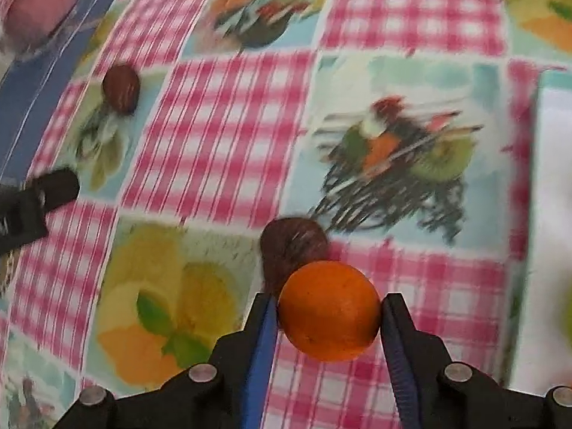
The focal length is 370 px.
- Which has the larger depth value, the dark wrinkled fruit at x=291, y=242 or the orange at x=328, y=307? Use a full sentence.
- Of the dark wrinkled fruit at x=291, y=242 and the orange at x=328, y=307, the one with the larger depth is the dark wrinkled fruit.
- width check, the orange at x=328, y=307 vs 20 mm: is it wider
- yes
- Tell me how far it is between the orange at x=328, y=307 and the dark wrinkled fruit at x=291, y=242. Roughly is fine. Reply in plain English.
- Straight-line distance, the orange at x=328, y=307 to the dark wrinkled fruit at x=291, y=242: 55 mm.
